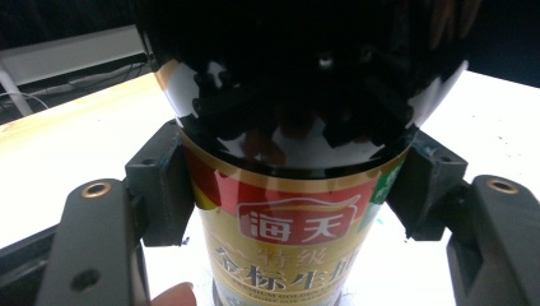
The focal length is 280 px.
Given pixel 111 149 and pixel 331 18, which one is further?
pixel 111 149

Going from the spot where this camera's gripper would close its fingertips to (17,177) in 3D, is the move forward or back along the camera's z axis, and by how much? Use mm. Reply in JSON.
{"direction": "forward", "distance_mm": 112}

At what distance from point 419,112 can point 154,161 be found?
0.069 metres

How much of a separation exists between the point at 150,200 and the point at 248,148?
36mm

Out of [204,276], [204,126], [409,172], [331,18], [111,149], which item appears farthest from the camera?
[111,149]

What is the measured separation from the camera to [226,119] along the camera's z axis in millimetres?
60

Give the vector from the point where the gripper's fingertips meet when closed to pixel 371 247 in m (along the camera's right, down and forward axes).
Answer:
(0.066, 0.071, 0.086)

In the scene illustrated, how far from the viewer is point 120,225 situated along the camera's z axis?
0.062 m

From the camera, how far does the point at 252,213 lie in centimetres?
7.7

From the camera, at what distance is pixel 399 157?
0.073 meters

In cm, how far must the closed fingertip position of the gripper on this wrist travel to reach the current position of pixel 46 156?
26.0

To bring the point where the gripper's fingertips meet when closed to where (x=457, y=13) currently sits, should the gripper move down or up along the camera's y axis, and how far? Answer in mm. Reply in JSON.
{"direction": "up", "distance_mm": 20}

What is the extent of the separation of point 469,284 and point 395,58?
60mm

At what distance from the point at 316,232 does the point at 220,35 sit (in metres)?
0.058

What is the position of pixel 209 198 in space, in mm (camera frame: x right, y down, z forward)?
(-18, 13, 83)

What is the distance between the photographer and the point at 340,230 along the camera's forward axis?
0.082 meters

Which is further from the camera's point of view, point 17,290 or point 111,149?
point 111,149

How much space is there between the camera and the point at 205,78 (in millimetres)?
55

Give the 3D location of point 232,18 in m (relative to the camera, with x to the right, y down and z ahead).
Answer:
(-0.006, -0.023, 0.047)

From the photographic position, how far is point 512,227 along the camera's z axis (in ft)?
0.201

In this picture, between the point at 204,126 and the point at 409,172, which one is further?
the point at 409,172

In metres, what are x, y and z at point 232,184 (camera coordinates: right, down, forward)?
(-0.010, 0.008, 0.073)

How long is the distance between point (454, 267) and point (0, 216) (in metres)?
0.260

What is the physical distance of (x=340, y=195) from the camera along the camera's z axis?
72mm

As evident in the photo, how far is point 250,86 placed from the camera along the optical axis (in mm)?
53

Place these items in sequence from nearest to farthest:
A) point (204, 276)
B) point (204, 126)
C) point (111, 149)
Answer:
point (204, 126) < point (204, 276) < point (111, 149)
